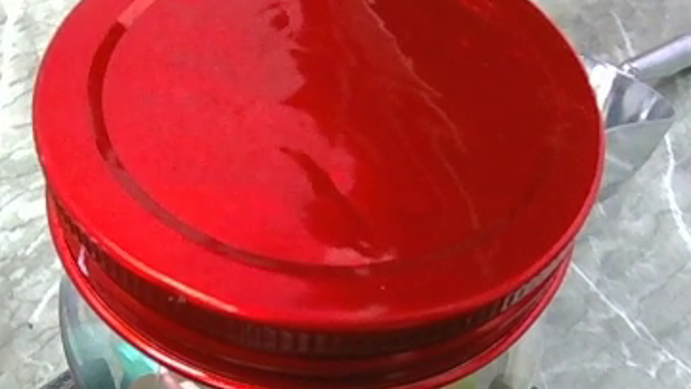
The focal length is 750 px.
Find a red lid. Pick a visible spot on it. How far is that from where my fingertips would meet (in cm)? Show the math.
Where the fingertips would meet: pixel (306, 383), depth ≈ 14.9 cm
Red lid: pixel (320, 140), depth ≈ 7.7 cm
Forward = object depth - fingertip depth = 7.7 - 14.9 = -7.2 cm
Right of the fingertips ≈ 0.4 cm
Down from the fingertips ≈ -3.3 cm
Straight-line distance = √(forward² + right² + down²) = √((-7.2)² + 0.4² + (-3.3)²) = 7.9 cm
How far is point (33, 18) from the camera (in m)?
0.27
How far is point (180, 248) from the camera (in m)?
0.07
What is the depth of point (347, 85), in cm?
8.2
